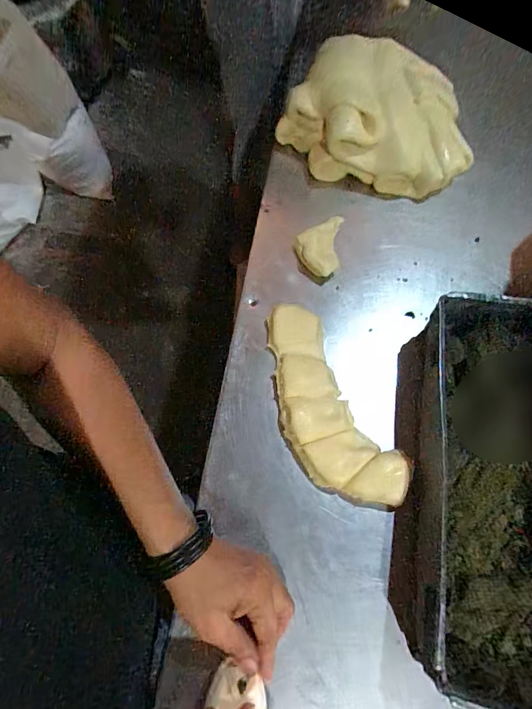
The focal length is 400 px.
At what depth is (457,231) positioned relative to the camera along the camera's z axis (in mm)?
533

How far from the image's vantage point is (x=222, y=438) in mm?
426

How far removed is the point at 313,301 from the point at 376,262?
0.308ft

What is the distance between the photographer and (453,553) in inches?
14.01

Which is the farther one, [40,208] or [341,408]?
[40,208]

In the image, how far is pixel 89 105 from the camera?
4.853 ft

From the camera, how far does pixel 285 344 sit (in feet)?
1.533

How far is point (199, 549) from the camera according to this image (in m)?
0.315

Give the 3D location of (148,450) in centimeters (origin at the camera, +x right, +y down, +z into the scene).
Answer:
(-9.7, 7.9, 32.8)

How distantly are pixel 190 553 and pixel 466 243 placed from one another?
19.44 inches

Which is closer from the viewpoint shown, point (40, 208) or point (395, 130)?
point (395, 130)

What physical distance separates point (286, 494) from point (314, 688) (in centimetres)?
15.9

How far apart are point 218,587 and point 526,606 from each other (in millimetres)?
256

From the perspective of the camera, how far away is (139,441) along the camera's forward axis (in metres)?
0.324

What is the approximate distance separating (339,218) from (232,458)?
0.328 m

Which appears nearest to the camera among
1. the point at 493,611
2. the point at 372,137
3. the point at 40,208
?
the point at 493,611

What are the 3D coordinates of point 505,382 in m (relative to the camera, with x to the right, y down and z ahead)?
(0.251, 0.029, 0.418)

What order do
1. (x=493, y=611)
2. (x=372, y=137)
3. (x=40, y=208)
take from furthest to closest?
(x=40, y=208)
(x=372, y=137)
(x=493, y=611)

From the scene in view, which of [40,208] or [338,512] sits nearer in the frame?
[338,512]

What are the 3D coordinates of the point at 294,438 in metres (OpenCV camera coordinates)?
(0.030, 0.087, 0.412)

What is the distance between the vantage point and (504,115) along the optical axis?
618mm

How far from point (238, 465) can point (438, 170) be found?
45.8 cm

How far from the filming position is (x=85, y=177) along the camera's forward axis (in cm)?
155.5
